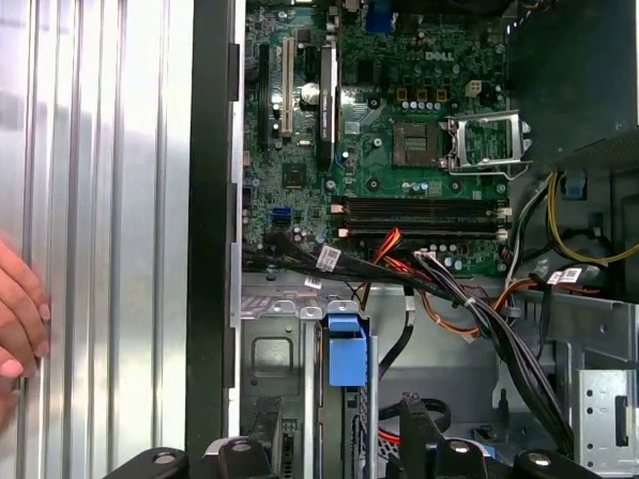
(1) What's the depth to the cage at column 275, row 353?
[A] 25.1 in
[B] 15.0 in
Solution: B
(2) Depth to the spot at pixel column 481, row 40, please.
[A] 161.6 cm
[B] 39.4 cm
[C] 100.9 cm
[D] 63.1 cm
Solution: B
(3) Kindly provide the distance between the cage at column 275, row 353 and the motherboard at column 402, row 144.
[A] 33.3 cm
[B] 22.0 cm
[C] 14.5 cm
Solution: B
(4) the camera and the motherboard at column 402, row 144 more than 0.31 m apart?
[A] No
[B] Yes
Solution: B
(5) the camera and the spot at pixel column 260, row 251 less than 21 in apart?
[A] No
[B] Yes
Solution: B
